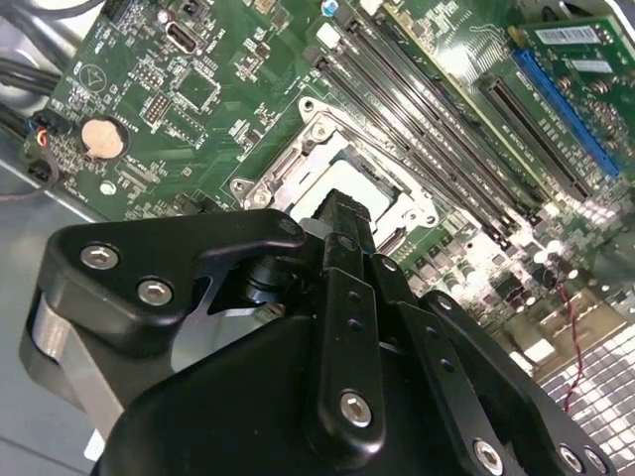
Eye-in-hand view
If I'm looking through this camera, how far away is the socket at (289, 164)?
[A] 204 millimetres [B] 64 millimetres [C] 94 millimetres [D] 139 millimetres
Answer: A
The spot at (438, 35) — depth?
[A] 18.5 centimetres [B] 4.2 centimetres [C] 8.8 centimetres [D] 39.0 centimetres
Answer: A
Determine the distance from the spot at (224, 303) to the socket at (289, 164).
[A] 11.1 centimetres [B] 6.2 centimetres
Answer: A
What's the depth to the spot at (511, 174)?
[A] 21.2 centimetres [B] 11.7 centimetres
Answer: A
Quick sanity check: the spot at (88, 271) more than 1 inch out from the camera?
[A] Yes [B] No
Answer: A
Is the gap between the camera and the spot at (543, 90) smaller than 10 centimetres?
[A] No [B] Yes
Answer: A
